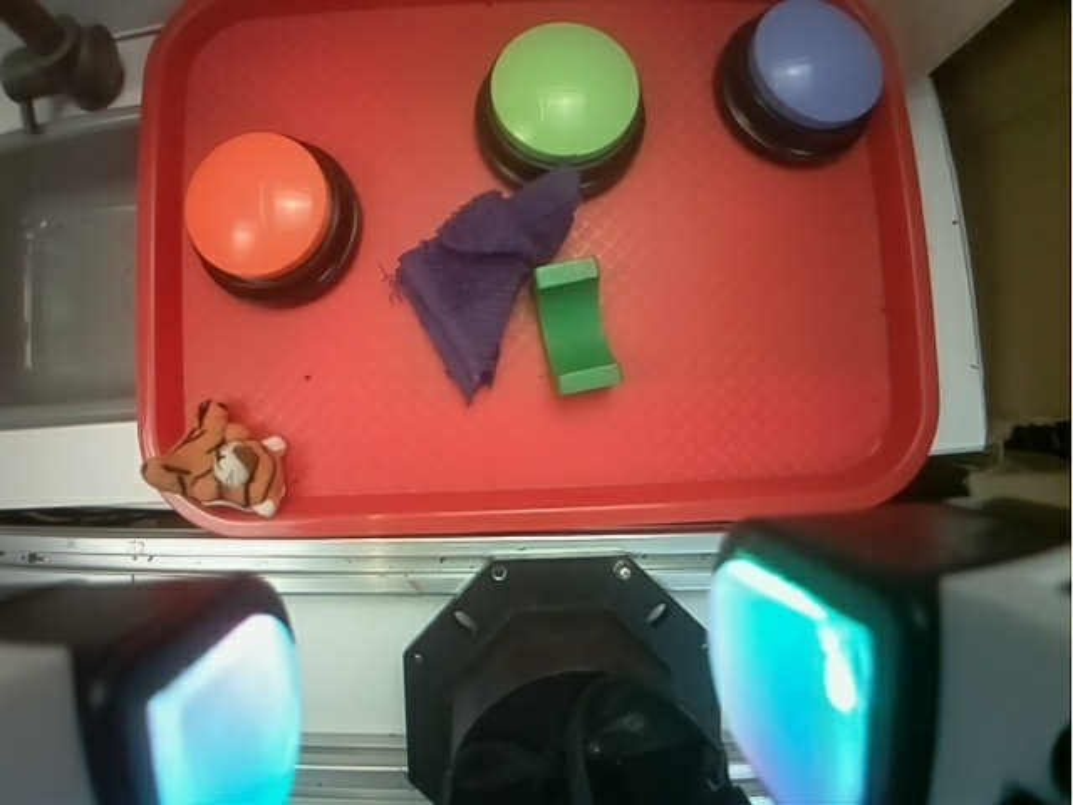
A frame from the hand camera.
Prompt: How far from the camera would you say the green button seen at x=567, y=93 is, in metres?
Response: Roughly 0.250 metres from the viewpoint.

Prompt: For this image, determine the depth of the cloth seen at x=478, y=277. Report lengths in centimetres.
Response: 26.7 centimetres from the camera.

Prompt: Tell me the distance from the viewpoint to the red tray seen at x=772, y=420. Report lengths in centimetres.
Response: 28.4 centimetres, roughly.

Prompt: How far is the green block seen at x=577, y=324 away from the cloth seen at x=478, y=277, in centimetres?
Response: The distance is about 5.3 centimetres.

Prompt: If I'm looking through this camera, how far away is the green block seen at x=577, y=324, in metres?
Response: About 0.272 metres.

